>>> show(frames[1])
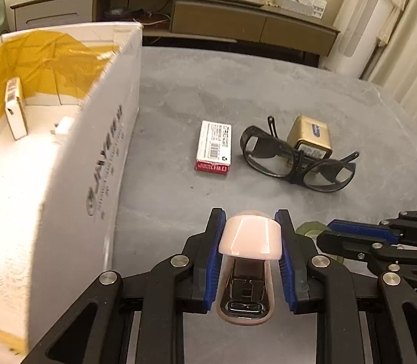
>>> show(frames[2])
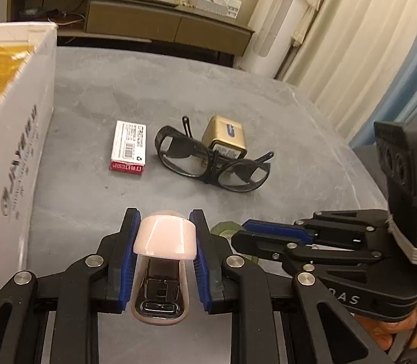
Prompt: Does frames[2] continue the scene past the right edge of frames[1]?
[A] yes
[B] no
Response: A

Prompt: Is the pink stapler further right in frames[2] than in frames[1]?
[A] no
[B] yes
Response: A

